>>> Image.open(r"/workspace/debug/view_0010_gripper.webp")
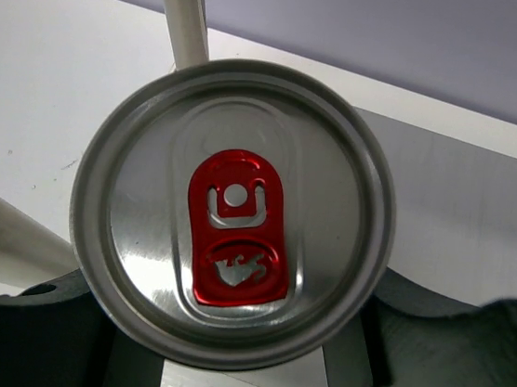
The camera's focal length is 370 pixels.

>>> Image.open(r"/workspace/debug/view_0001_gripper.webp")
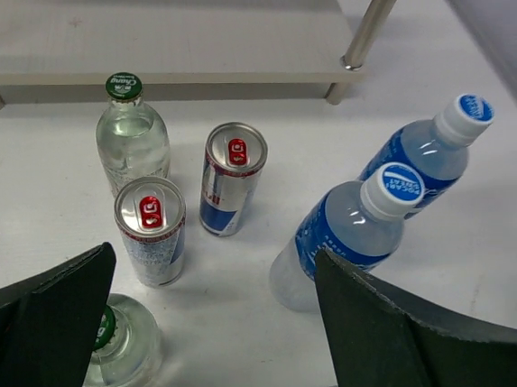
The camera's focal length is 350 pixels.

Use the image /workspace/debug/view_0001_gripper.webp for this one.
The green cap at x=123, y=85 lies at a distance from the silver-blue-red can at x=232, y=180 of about 11.2 cm.
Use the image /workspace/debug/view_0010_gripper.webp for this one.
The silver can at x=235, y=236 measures 6.6 cm across.
